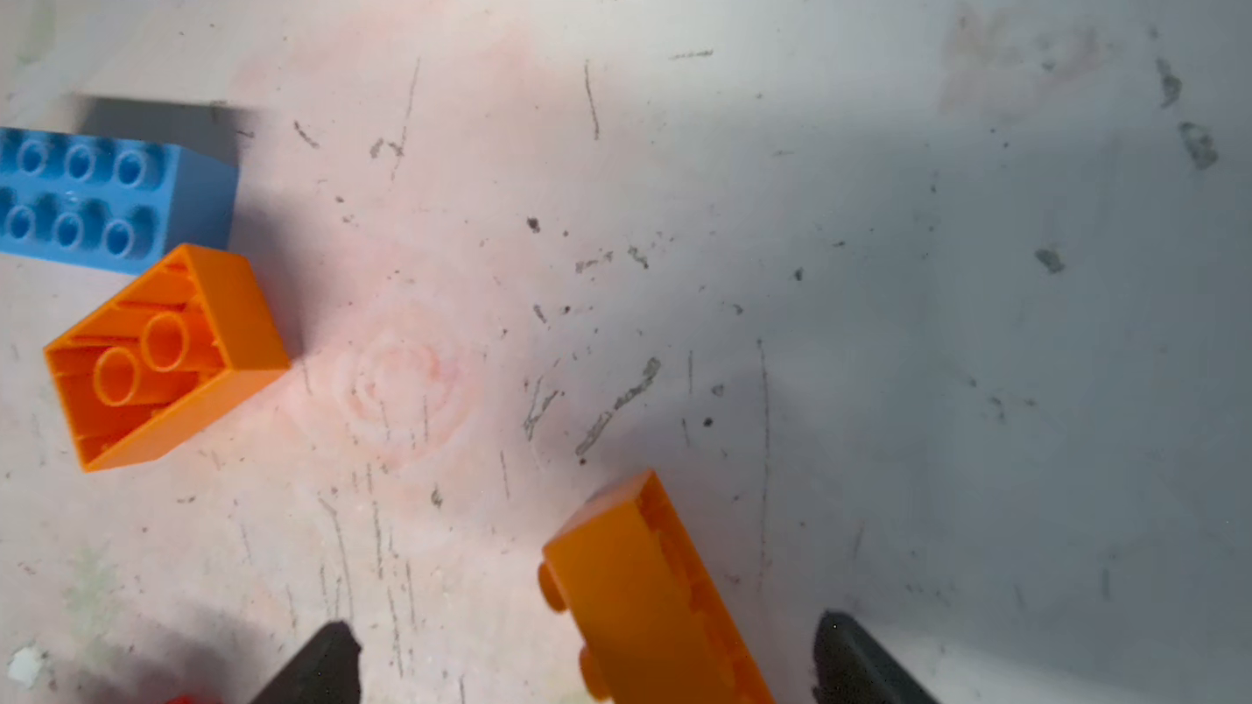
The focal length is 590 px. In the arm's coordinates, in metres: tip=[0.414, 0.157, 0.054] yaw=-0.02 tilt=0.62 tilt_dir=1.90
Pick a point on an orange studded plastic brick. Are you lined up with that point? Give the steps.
Orange studded plastic brick: at (174, 350)
Where the gripper would land if lowered vertically: (588, 620)
Offset right in the image ≈ -0.110 m
Offset up in the image ≈ 0.046 m
Image right, in the arm's axes = (cos(yaw), sin(yaw)) = (cos(-0.02), sin(-0.02)) = (1.000, -0.020)
Image up, in the arm's axes = (-sin(yaw), cos(yaw)) = (0.020, 1.000)
Move = offset right · image right + offset up · image up = -0.110 · (1.000, -0.020) + 0.046 · (0.020, 1.000) = (-0.109, 0.048) m
Goal = tip + move = (0.414, 0.157) + (-0.109, 0.048) = (0.305, 0.205) m
Length of the move = √((-0.109)² + 0.048²) = 0.119 m
Lined up (within 0.02 m)? 0.119 ≥ 0.02, so no
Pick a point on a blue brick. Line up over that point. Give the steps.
Blue brick: at (87, 201)
Where the gripper would land if lowered vertically: (588, 620)
Offset right in the image ≈ -0.140 m
Offset up in the image ≈ 0.083 m
Image right, in the arm's axes = (cos(yaw), sin(yaw)) = (cos(-0.02), sin(-0.02)) = (1.000, -0.020)
Image up, in the arm's axes = (-sin(yaw), cos(yaw)) = (0.020, 1.000)
Move = offset right · image right + offset up · image up = -0.140 · (1.000, -0.020) + 0.083 · (0.020, 1.000) = (-0.138, 0.086) m
Goal = tip + move = (0.414, 0.157) + (-0.138, 0.086) = (0.276, 0.243) m
Length of the move = √((-0.138)² + 0.086²) = 0.163 m
Lined up to begin with (within 0.02 m)? 0.163 ≥ 0.02, so no
